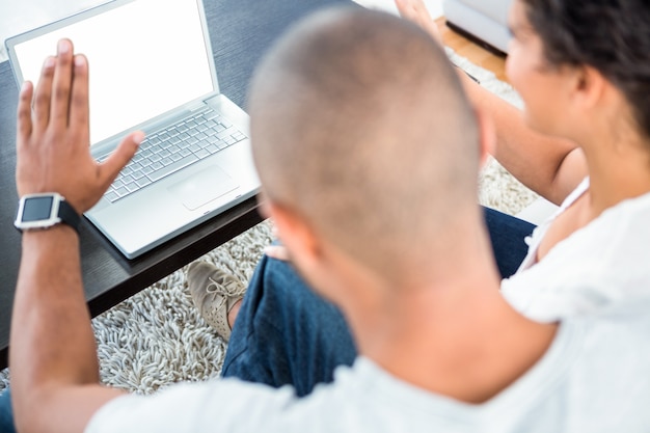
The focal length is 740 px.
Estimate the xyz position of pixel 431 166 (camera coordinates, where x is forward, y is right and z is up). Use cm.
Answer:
(61, 9, 4)

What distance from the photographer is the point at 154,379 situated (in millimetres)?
1595

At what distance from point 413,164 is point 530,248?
0.54 metres

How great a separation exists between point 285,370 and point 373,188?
601 millimetres

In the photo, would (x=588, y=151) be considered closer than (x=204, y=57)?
Yes

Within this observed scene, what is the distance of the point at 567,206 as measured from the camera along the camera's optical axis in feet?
3.51

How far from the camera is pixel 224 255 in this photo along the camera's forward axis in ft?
6.03

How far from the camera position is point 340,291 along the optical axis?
2.23ft

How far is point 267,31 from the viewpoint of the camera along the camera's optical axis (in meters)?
1.62

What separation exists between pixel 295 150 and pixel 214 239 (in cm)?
66

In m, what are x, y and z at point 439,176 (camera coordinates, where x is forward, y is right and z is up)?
(0.62, 0.10, 0.03)

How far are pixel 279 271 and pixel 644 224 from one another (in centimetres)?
52

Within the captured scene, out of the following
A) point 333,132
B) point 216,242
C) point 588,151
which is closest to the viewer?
point 333,132

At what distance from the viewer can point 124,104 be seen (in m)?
1.35

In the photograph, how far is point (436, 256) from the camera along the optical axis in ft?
2.06

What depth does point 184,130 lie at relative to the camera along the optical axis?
1401mm

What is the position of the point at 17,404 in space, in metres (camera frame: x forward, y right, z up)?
(0.89, -0.37, -0.23)

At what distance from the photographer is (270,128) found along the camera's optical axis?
63 centimetres

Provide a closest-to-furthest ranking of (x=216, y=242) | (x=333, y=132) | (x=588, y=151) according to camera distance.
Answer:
(x=333, y=132), (x=588, y=151), (x=216, y=242)

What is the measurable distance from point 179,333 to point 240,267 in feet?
0.78

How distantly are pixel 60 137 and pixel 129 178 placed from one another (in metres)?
0.33

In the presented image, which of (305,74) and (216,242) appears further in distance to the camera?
(216,242)

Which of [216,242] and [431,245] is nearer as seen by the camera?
[431,245]
